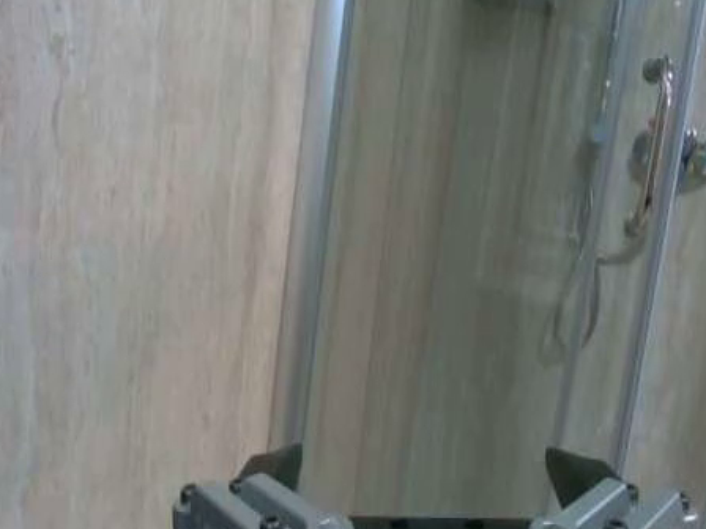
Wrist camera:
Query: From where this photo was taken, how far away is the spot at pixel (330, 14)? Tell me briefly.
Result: 69.7 centimetres or so.
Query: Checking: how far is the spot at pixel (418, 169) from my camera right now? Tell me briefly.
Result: I'd estimate 71.8 centimetres.
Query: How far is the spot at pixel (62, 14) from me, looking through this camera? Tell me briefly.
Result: Close to 40.5 centimetres.
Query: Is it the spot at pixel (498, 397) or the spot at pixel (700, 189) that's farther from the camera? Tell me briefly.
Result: The spot at pixel (700, 189) is further.
